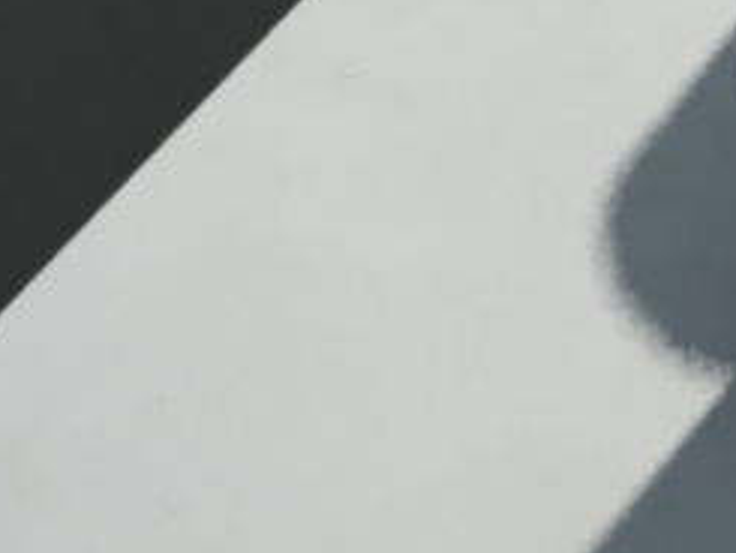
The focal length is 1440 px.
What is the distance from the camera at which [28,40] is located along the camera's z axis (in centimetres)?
74.2

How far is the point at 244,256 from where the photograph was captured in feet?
0.920

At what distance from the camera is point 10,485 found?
0.850 feet

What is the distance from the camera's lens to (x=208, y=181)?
11.58 inches

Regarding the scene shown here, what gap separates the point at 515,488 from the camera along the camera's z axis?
0.781 feet

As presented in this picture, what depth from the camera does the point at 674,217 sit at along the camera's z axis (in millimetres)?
266

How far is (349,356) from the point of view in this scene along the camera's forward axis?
261 millimetres
